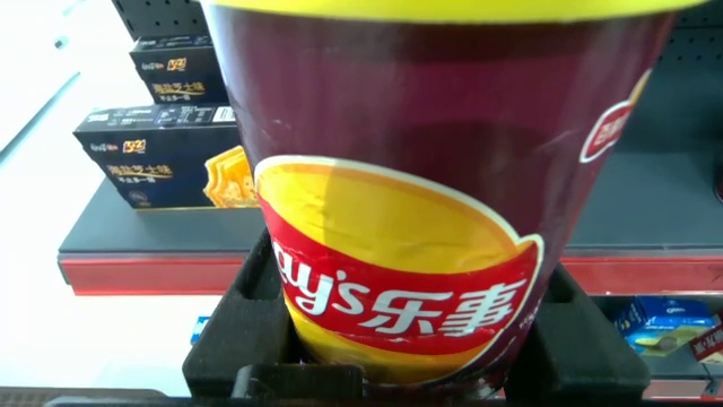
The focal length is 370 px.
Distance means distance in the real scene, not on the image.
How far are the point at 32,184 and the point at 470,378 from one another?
2096 mm

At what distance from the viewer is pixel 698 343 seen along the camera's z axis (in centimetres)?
65.3

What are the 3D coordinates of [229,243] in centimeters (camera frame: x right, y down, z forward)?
(-12.5, 3.3, 35.6)

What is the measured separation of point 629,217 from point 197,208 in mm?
431

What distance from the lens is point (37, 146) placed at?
1693 millimetres

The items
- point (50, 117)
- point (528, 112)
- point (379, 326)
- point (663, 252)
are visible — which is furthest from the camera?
point (50, 117)

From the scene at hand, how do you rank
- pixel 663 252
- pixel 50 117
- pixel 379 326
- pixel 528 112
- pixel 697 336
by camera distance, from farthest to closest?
pixel 50 117 > pixel 697 336 > pixel 663 252 > pixel 379 326 > pixel 528 112

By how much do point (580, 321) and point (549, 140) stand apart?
53mm

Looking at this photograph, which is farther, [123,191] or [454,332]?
[123,191]

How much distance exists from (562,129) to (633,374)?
0.05 metres

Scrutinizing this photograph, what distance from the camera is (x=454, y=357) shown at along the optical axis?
0.07m

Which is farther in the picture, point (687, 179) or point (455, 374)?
point (687, 179)

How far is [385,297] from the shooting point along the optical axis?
0.196 ft

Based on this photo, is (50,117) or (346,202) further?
(50,117)

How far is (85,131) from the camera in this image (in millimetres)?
306

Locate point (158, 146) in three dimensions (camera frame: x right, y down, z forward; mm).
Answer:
(-171, -54, 313)

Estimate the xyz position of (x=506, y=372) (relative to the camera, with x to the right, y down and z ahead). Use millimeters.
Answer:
(32, 36, 82)

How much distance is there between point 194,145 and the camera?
31.2 centimetres

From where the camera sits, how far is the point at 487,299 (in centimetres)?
6.0

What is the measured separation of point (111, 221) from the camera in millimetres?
375

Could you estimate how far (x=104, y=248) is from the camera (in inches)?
13.97

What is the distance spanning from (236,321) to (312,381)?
0.081 ft

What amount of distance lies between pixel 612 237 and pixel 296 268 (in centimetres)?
37.7
